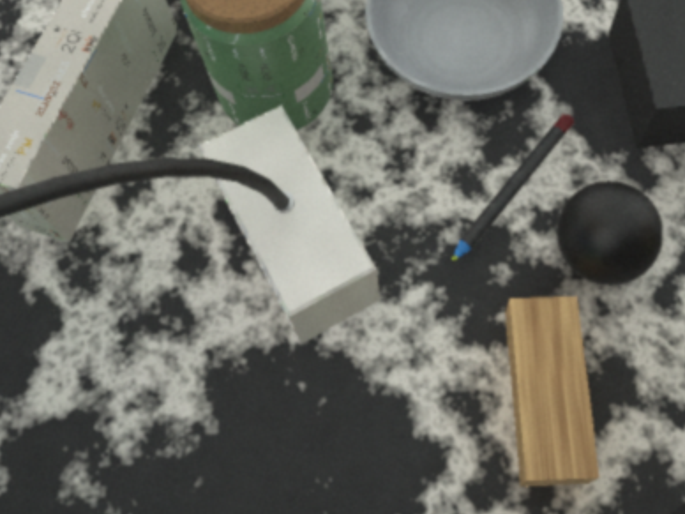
Let me know whether the spot at pixel (50, 98) is farther from the camera than 20 centimeters. Reply YES or NO.
YES
Say whether the spot at pixel (188, 32) sits closer to the lens than the box seen at (664, 66) does. Reply YES or NO.
NO
what is distance of the spot at pixel (661, 96) to the camera
Report lengths in cm.
The depth is 56.3 centimeters.
Depth of the spot at pixel (421, 385) from the viewer? Report lengths in cm.
I'd say 57.2 centimeters.
How far is the spot at pixel (158, 212) from me, looking through this camera? Report lengths in cm.
That's 62.5 centimeters.
Hey, which is nearer the camera, the spot at pixel (415, 2) or the spot at pixel (218, 39)?
It's the spot at pixel (218, 39).
If I drew a straight line from the box seen at (664, 66) to the spot at pixel (661, 96), how long would it be? Report lengths in cm.
That's roughly 2.4 centimeters.
